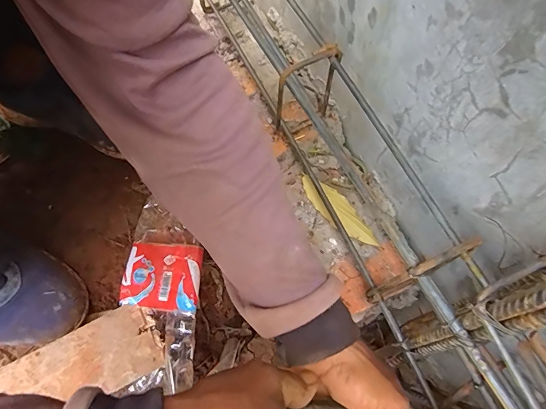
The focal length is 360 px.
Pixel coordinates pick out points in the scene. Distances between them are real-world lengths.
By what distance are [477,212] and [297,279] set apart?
165mm

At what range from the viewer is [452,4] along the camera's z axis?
9.99 inches

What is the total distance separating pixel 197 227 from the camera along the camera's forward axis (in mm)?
274

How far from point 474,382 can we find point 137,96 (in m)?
0.372

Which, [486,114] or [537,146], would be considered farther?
[486,114]

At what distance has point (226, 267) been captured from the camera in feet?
0.915

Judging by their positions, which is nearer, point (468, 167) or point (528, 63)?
point (528, 63)

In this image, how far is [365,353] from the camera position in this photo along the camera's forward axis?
0.268 metres

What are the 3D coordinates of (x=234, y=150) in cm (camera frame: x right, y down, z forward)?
(-2.7, -3.8, 25.1)

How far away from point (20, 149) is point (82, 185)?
0.327 feet

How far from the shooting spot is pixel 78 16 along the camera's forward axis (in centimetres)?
21.0

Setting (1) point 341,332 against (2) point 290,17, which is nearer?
(1) point 341,332

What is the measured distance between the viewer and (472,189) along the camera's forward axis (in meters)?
0.304

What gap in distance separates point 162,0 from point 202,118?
0.239ft

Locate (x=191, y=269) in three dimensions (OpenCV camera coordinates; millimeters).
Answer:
(-90, 72, 396)

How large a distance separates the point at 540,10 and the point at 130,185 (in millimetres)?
473

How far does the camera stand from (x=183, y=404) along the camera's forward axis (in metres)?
0.176

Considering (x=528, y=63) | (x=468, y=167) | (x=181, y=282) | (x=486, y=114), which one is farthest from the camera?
(x=181, y=282)

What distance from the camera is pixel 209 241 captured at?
27.5cm

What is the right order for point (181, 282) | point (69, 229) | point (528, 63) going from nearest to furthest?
1. point (528, 63)
2. point (181, 282)
3. point (69, 229)

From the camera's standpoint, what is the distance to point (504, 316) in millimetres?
215

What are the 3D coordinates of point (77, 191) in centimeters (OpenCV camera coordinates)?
(-27.7, -1.8, 50.2)

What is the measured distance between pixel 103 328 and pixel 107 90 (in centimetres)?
27.6
